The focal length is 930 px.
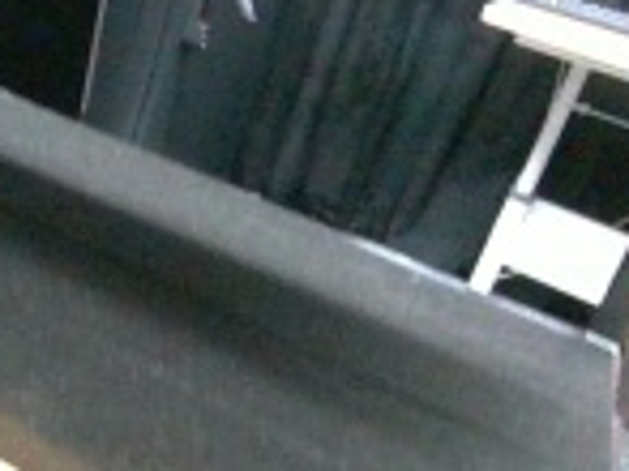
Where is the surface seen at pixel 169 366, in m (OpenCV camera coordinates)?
(-0.060, 0.054, 0.382)

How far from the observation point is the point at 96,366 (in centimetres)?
36.4

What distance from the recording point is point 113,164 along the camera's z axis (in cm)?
55.0

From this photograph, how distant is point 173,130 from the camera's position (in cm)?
256.9

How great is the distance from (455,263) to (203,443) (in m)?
2.17

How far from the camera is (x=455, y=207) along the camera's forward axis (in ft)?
8.03

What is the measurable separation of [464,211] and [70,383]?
7.034 feet

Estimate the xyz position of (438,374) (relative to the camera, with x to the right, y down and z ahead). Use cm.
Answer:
(5.3, 6.3, 45.5)

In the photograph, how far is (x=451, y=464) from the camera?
0.40 metres

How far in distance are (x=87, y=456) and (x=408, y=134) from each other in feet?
7.07

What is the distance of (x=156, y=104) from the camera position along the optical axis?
2.48 meters

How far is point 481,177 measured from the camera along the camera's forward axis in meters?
2.41

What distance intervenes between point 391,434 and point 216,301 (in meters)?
0.10

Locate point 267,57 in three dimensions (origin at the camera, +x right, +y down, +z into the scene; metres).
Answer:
(-0.127, -0.468, 2.467)

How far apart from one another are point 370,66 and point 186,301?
2023 mm

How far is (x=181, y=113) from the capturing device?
2547mm

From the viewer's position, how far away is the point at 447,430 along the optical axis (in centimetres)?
41.5

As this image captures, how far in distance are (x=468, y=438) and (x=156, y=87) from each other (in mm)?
2159
